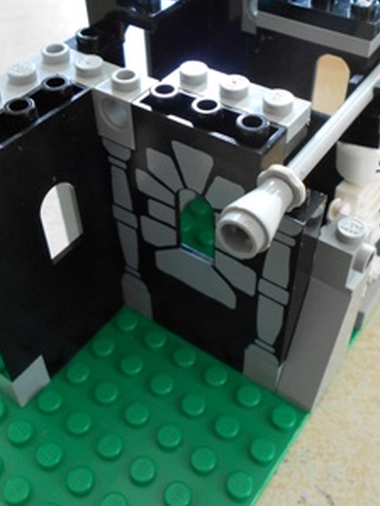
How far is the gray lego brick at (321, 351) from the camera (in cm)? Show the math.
Edges: (336, 288), (299, 406)
Real span ≈ 2.4 cm
Span in pixels = sqrt((336 - 299)^2 + (406 - 288)^2) = 124 px
Focal length ≈ 570 px
Depth = focal length * real span / span in pixels = 570 * 2.4 / 124 = 11.0 cm
